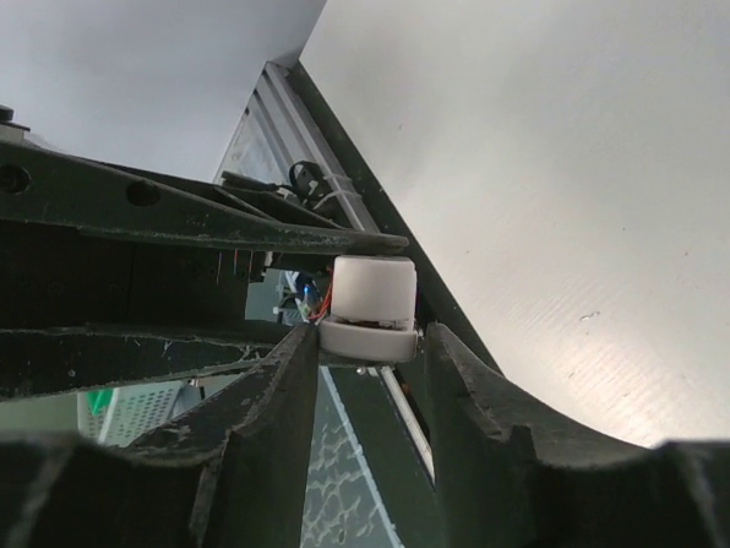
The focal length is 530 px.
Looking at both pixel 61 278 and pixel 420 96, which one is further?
pixel 420 96

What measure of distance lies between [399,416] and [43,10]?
1.822ft

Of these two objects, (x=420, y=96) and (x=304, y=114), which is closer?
(x=420, y=96)

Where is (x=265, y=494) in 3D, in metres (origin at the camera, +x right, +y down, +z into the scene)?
(-0.013, 0.029, 0.070)

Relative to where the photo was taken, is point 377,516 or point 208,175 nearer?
point 377,516

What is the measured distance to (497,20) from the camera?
38.7 cm

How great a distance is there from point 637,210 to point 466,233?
12.8 centimetres

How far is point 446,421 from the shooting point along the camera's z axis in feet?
0.32

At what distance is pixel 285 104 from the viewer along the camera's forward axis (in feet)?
2.10

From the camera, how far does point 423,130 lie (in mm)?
441

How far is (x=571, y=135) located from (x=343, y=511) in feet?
1.18

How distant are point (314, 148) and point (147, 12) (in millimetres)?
251

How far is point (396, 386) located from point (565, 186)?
8.09 inches

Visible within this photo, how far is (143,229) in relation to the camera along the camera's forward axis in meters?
0.16

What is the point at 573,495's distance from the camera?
1.76 inches

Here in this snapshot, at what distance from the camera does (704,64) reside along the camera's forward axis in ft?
0.89

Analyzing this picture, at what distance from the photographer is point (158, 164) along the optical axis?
29.14 inches

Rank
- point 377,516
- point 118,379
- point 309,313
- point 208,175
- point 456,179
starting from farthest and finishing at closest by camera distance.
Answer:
point 208,175 > point 309,313 > point 377,516 > point 456,179 > point 118,379

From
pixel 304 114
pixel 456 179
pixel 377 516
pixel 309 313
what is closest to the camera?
pixel 456 179

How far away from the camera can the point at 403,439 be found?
0.42 m

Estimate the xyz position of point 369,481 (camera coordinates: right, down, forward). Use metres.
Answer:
(0.004, 0.175, 0.446)

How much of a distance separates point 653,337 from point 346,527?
31.4cm

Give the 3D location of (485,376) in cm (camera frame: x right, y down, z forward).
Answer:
(2.3, 2.0, 10.1)
